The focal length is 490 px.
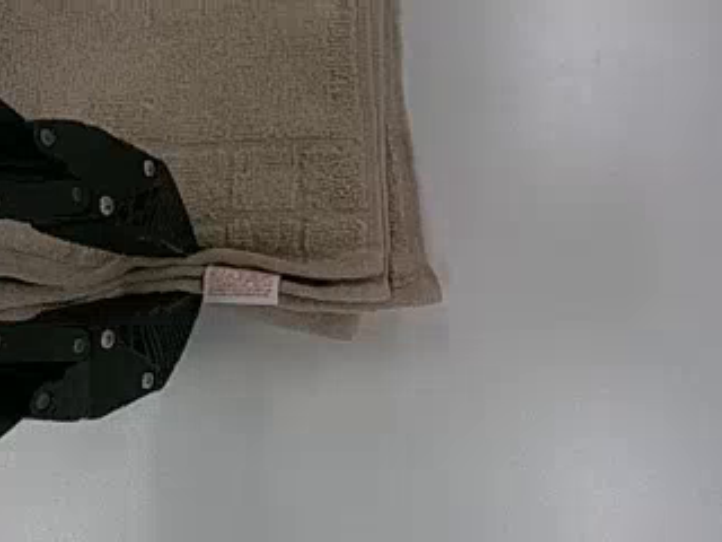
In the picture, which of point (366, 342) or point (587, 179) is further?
point (587, 179)

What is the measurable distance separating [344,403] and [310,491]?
0.034m

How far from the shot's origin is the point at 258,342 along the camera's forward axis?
0.193m

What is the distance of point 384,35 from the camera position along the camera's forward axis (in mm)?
217

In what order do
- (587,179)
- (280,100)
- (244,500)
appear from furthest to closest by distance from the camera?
(587,179) → (280,100) → (244,500)

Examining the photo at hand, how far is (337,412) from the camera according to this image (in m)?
0.191

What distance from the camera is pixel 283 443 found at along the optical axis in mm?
186

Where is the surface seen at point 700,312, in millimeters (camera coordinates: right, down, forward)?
(153, 19, 221)

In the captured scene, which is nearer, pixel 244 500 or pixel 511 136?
pixel 244 500

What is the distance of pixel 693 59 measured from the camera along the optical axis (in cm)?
25.4

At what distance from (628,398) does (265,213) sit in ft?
0.557

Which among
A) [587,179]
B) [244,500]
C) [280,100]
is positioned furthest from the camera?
[587,179]

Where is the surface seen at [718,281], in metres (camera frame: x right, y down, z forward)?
(0.165, 0.005, 0.226)

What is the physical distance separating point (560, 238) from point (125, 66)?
0.676 feet

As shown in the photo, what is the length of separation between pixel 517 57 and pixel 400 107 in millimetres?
73

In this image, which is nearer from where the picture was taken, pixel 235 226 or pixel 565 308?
pixel 235 226

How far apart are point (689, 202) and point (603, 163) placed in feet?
0.148

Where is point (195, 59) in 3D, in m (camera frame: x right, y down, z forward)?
(-0.072, -0.091, 0.210)

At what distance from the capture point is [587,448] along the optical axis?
0.201m

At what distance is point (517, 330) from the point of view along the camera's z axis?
0.209 metres

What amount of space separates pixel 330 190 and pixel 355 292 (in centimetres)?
4.2

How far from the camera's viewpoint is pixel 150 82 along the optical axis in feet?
0.677

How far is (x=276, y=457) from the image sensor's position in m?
0.185
